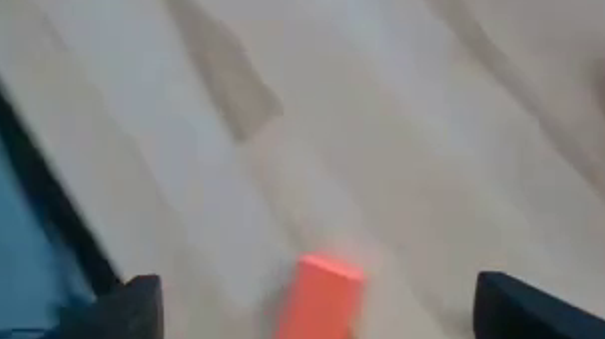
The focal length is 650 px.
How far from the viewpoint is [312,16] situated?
31.7cm

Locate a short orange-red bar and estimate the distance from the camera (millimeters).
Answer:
[314, 320], 307 millimeters

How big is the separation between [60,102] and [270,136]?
0.448 feet

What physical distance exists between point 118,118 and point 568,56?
0.23 metres

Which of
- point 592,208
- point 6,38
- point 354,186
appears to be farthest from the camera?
point 6,38

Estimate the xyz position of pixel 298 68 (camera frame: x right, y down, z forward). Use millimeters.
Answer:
(-2, -49, 320)

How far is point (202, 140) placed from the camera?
0.34 meters

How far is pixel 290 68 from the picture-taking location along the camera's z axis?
32.2 cm

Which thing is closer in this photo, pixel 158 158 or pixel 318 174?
pixel 318 174

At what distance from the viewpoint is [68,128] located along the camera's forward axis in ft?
1.22

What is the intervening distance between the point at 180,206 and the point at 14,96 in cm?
13.4

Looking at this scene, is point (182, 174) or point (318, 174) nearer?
point (318, 174)

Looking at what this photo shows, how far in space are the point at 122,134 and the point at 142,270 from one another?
7.7cm

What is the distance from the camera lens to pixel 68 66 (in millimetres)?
371

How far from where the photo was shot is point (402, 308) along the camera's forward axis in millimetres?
304

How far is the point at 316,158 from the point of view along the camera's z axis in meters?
0.32

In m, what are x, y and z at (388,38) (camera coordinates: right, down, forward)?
(0.039, -0.060, 0.304)

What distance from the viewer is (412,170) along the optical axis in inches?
11.86
